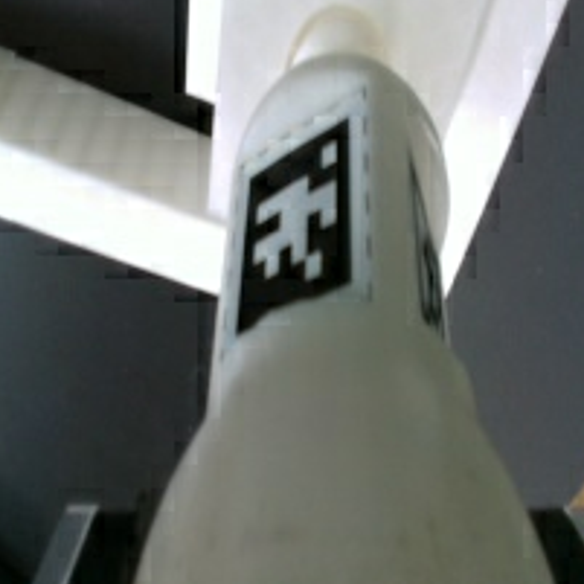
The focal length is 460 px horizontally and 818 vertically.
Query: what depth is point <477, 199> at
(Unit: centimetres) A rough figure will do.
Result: ~17 centimetres
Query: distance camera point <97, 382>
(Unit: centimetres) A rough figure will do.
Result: ~25 centimetres
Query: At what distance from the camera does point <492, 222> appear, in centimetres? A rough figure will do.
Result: ~21 centimetres
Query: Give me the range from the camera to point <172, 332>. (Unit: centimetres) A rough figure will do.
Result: ~24 centimetres
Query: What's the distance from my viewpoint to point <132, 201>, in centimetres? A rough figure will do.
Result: ~17 centimetres
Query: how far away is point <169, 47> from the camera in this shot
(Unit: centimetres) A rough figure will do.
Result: ~18 centimetres
